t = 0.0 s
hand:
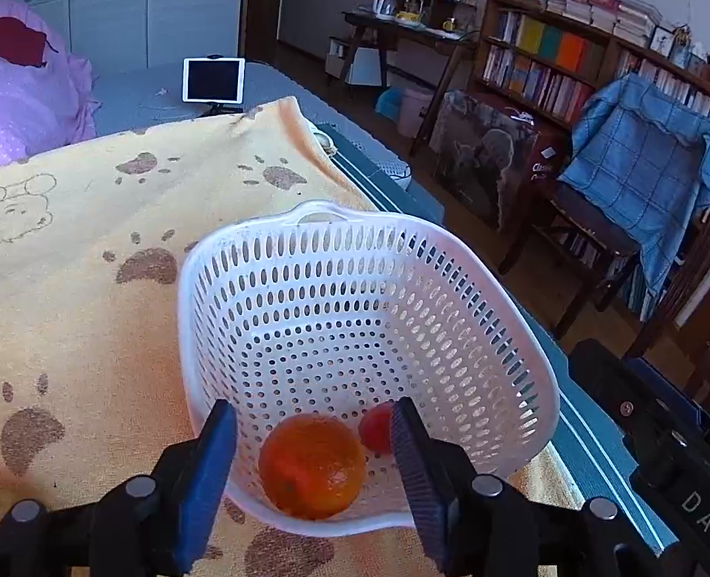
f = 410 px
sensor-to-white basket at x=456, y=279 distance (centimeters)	24
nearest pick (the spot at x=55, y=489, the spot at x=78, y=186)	spot at x=55, y=489
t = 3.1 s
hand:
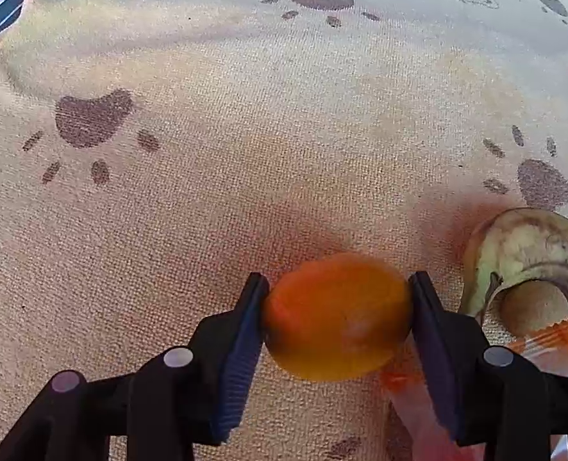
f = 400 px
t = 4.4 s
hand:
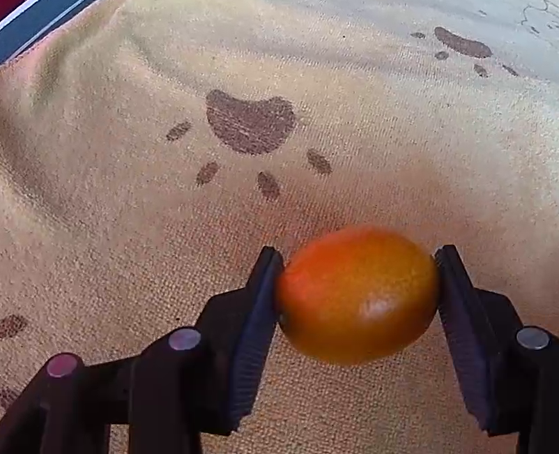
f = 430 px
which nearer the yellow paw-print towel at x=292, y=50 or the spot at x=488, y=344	spot at x=488, y=344
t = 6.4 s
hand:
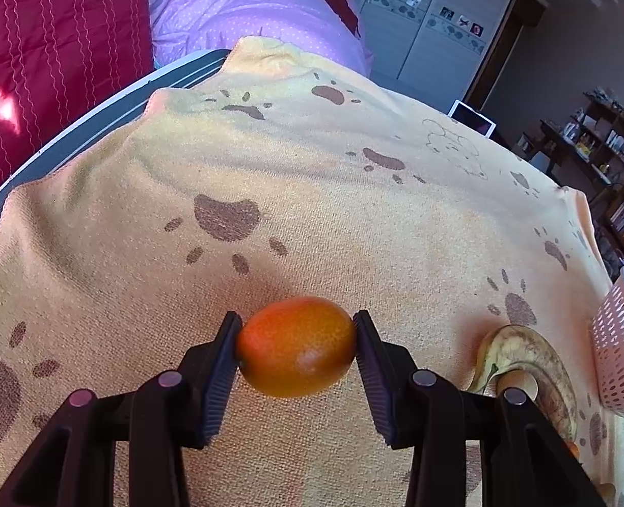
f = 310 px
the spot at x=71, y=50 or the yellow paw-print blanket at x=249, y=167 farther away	spot at x=71, y=50
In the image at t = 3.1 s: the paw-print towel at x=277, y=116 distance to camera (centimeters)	18
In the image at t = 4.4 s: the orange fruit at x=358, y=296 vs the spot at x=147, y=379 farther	orange fruit at x=358, y=296
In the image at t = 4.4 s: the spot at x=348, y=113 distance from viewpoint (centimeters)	20
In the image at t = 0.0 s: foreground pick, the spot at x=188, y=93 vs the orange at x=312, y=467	orange at x=312, y=467
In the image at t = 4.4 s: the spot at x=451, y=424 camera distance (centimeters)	13
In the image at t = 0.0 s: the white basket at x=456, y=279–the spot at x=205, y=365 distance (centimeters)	15
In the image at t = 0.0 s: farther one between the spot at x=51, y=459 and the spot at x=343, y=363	spot at x=343, y=363
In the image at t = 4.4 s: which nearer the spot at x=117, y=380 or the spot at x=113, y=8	spot at x=117, y=380
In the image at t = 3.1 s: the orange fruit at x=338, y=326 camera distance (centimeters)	10
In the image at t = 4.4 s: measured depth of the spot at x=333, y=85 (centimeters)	21
